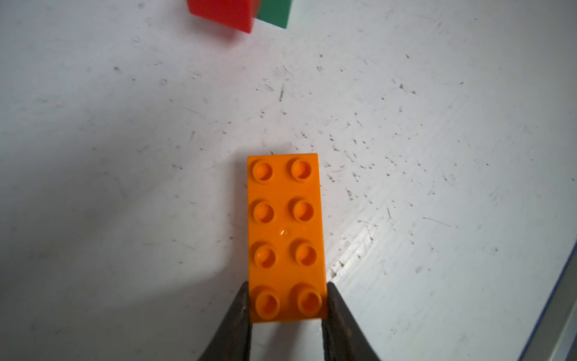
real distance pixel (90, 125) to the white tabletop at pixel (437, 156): 0.21 metres.
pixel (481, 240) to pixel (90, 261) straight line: 0.22 metres.
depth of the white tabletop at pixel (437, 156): 0.14 metres.
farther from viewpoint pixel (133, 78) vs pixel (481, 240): Pixel (481, 240).
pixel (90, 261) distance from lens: 0.09 metres.
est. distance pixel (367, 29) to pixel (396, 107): 0.06 metres.
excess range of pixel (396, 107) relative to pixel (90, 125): 0.04 metres.
